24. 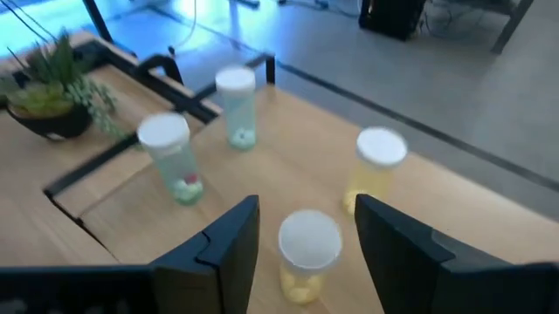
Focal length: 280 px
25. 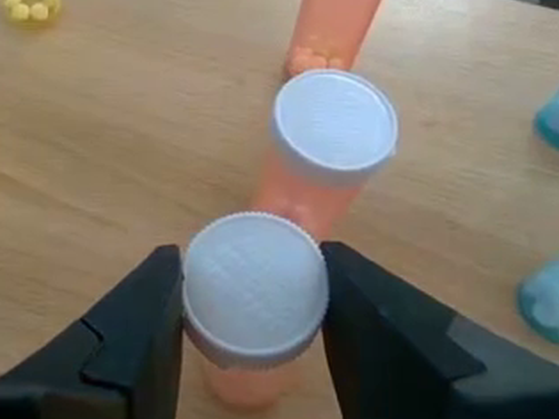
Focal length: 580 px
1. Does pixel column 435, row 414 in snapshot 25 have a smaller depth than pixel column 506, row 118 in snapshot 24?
yep
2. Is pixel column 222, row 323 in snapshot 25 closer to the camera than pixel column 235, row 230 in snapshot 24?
nope
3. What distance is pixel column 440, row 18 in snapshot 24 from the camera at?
roughly 275.1 centimetres
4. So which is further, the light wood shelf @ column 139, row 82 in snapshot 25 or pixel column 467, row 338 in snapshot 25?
the light wood shelf @ column 139, row 82 in snapshot 25
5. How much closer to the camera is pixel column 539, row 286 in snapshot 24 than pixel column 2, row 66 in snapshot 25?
14.7 centimetres
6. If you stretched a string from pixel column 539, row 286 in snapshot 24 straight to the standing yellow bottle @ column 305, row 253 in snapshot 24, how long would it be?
roughly 8.1 centimetres
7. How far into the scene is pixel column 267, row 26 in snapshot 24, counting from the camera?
roughly 267.5 centimetres
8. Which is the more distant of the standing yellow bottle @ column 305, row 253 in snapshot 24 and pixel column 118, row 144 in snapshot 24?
pixel column 118, row 144 in snapshot 24
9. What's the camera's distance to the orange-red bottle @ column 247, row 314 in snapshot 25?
roughly 9.7 centimetres
